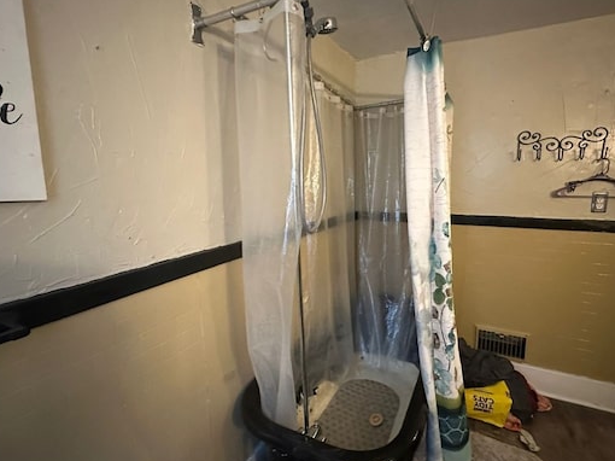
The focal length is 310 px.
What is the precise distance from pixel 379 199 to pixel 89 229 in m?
1.15

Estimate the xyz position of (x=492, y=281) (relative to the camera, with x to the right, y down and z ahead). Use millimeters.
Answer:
(1119, 307, 1771)

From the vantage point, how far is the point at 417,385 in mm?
1167

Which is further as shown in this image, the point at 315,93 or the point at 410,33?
the point at 410,33

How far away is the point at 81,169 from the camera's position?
73 cm

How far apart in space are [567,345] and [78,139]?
2.33 meters

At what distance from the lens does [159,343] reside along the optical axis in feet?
2.98

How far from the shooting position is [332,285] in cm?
141

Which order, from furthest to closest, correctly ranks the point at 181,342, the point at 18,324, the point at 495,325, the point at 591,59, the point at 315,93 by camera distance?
the point at 495,325
the point at 591,59
the point at 315,93
the point at 181,342
the point at 18,324

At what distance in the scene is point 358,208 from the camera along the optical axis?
1573mm

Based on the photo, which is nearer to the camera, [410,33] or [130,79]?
[130,79]

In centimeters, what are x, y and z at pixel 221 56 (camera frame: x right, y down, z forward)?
(-28, -57, 103)

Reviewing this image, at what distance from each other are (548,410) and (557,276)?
29.1 inches

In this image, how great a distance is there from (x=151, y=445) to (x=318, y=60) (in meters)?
1.66

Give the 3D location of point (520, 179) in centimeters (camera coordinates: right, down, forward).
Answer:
(119, -29, 163)

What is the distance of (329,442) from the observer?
1.25 meters

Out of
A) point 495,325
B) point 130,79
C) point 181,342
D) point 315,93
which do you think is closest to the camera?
point 130,79

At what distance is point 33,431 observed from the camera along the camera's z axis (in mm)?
691

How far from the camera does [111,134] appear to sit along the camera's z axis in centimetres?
77

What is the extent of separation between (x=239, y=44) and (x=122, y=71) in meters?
0.35

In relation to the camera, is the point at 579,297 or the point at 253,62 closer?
the point at 253,62

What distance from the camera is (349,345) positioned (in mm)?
1579

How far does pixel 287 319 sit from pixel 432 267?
519mm
